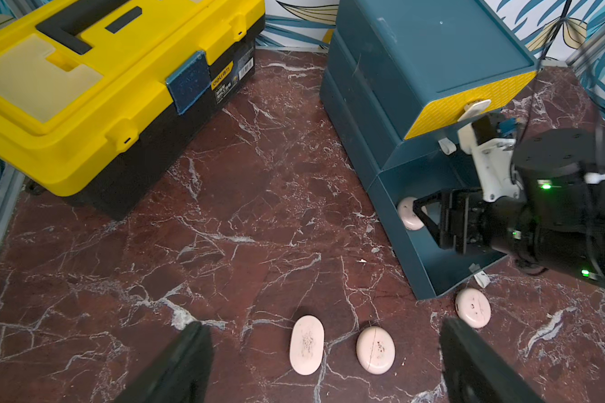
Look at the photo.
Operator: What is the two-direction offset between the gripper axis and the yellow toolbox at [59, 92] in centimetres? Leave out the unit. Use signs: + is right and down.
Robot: -25.9, -1.0
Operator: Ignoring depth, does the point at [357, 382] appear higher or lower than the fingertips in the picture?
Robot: lower
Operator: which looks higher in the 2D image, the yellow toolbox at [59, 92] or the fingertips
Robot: the yellow toolbox at [59, 92]
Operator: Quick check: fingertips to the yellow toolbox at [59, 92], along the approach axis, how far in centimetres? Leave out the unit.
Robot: 22.9
